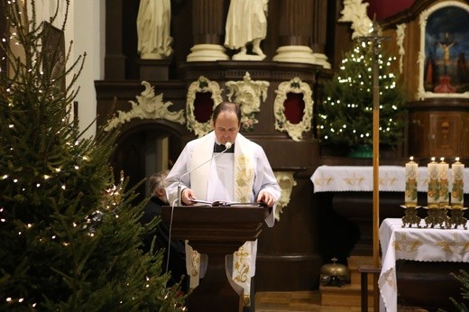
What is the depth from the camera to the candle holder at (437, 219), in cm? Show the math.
Edge pixels: (424, 219), (449, 219)
True size across the view ≈ 17.8 cm
Apparent size = 449 - 424 = 25 px
Focal length ≈ 870 px
Depth = focal length · true size / apparent size = 870 · 17.8 / 25 = 619.4 cm
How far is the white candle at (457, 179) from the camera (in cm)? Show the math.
Edge pixels: (457, 156), (456, 208)
True size across the view ≈ 36.3 cm
Apparent size = √((457 - 456)² + (208 - 156)²) = 52 px
Depth = focal length · true size / apparent size = 870 · 36.3 / 52 = 607.3 cm
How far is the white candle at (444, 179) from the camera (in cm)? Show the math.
Edge pixels: (443, 157), (444, 207)
True size across the view ≈ 35.6 cm
Apparent size = √((444 - 443)² + (207 - 157)²) = 50 px
Depth = focal length · true size / apparent size = 870 · 35.6 / 50 = 619.4 cm
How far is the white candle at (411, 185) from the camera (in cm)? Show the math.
Edge pixels: (412, 156), (410, 207)
True size across the view ≈ 36.4 cm
Apparent size = √((412 - 410)² + (207 - 156)²) = 51 px
Depth = focal length · true size / apparent size = 870 · 36.4 / 51 = 620.9 cm
